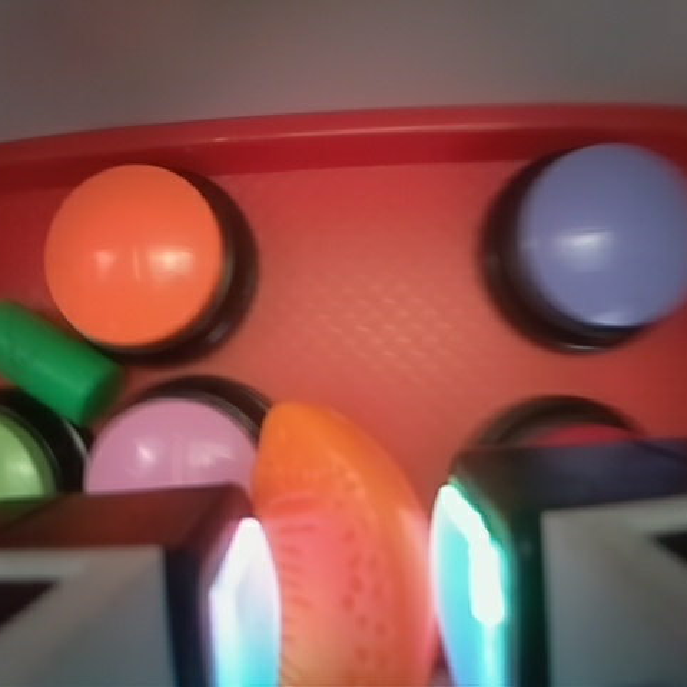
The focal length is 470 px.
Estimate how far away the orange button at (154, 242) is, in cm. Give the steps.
Physical span ≈ 6.9 cm
Endpoints: (57, 308), (210, 206)
Apparent span = √((210 − 57)² + (308 − 206)²) = 184 px
Distance = focal length × physical span / apparent span = 470 × 6.9 / 184 = 17.6 cm
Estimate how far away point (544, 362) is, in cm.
20.5
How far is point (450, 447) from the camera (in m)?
0.203
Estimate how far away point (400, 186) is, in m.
0.209
